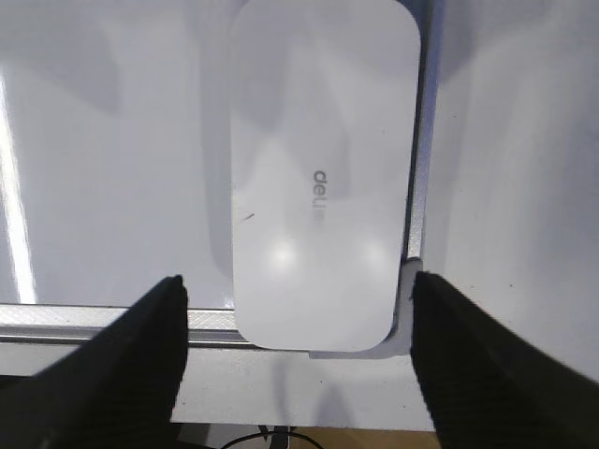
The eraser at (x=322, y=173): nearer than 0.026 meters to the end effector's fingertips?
No.

